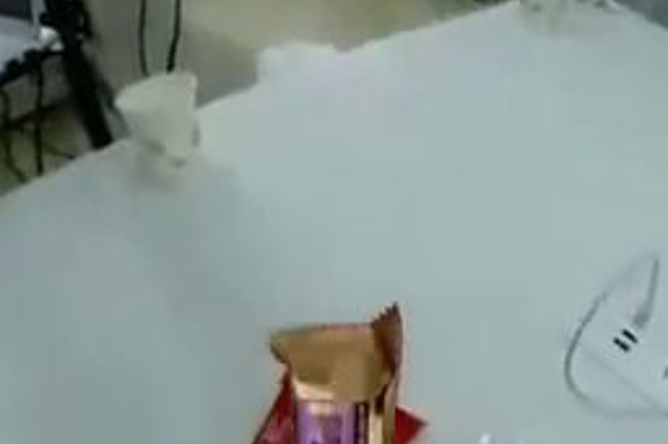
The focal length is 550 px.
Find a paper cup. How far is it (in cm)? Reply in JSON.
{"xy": [157, 107], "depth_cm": 44.3}
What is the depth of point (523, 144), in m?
0.50
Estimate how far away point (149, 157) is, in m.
0.47
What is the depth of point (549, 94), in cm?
57.4
